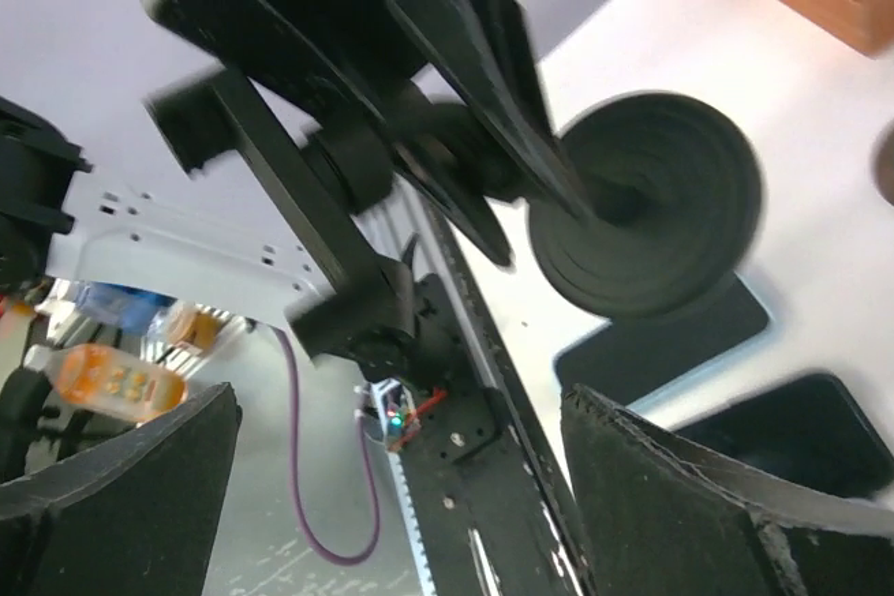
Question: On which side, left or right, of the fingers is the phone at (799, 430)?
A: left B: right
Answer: B

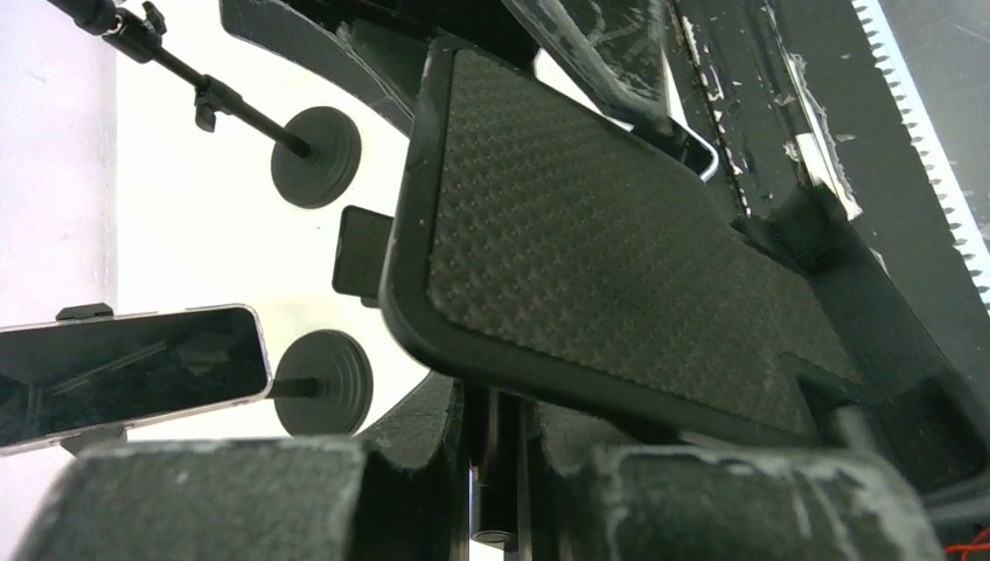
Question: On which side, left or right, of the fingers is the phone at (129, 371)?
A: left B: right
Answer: A

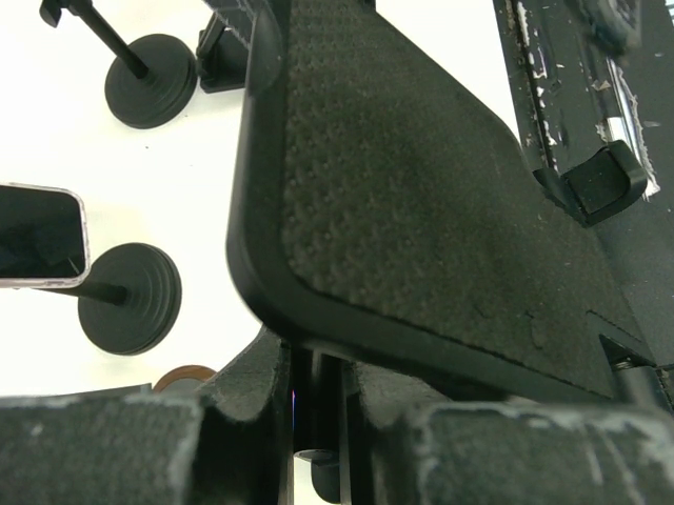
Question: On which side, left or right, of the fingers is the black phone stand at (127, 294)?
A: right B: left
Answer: B

